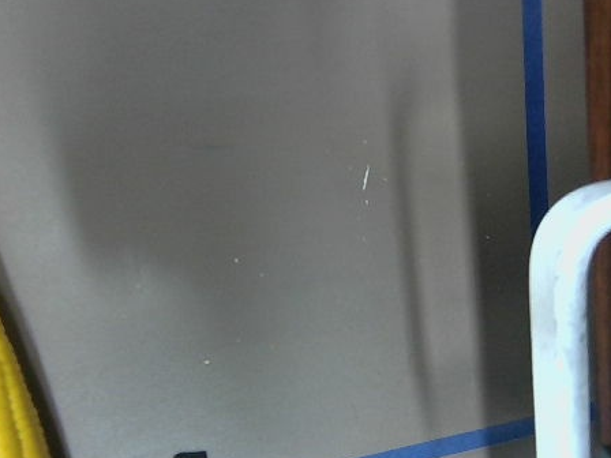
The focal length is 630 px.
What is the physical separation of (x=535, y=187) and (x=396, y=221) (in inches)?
2.88

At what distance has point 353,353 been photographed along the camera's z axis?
297 millimetres

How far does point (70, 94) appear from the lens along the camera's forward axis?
0.845 feet

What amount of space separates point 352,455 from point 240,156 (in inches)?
6.03

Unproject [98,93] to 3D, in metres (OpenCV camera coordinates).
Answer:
(-0.082, -0.054, 0.259)

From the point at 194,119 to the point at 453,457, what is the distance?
8.15 inches

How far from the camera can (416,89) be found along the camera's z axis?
285 millimetres

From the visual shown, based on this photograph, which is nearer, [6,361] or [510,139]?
[6,361]

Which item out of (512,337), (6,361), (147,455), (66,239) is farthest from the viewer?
(512,337)

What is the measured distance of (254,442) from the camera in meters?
0.294

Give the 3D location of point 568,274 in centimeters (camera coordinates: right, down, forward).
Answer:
(5.9, 1.0, 13.9)

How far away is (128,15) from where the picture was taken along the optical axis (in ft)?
0.843

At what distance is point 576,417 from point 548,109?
0.192 meters

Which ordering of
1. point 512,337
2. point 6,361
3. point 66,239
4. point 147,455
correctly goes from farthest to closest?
point 512,337
point 147,455
point 66,239
point 6,361

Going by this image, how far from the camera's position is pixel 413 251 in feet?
0.970

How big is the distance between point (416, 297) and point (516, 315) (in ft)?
0.180

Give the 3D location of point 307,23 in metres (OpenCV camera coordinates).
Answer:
(0.001, -0.087, 0.271)

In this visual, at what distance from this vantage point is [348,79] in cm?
27.8

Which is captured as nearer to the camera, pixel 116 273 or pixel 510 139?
pixel 116 273

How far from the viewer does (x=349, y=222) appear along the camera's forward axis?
28.8 cm

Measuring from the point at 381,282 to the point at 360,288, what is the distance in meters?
0.010

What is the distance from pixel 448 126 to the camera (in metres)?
0.290
